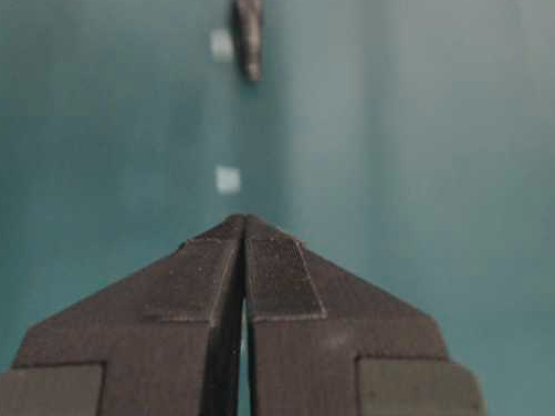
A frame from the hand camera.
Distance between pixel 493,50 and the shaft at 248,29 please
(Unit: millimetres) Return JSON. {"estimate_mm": 150}
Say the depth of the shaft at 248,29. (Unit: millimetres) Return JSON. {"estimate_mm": 425}
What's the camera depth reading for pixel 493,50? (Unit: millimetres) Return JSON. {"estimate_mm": 431}
